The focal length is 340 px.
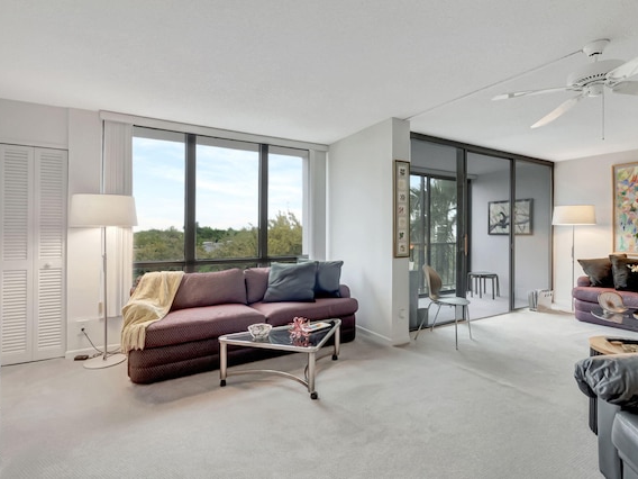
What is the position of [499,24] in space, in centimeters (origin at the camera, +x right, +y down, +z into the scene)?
(107, -127, 199)

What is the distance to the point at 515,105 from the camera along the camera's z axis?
3247 mm

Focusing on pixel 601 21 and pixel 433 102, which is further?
pixel 433 102

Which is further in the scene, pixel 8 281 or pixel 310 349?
pixel 8 281

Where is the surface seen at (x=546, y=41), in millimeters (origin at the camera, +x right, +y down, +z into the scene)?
(1458, -1269, 2148)

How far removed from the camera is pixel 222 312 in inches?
131

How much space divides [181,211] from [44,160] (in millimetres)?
1345

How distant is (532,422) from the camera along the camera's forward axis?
2219 millimetres

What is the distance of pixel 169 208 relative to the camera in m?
4.02

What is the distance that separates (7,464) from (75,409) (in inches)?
23.1

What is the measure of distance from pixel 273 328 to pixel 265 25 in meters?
2.41

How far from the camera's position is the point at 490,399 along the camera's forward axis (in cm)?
253

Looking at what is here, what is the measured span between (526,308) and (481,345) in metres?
2.39

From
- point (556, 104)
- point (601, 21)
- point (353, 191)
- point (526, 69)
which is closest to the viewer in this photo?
point (601, 21)

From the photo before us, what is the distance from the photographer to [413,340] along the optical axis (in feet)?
13.1

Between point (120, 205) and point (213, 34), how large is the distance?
190 cm

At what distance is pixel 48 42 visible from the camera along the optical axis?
2.26 m

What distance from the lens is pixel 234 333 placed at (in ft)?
10.3

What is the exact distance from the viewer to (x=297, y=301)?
3.80m

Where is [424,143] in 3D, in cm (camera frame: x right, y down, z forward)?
(141, -128, 451)

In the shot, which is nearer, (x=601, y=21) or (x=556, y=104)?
(x=601, y=21)

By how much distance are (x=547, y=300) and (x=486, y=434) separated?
14.2ft

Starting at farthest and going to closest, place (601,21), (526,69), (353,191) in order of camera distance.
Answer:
1. (353,191)
2. (526,69)
3. (601,21)
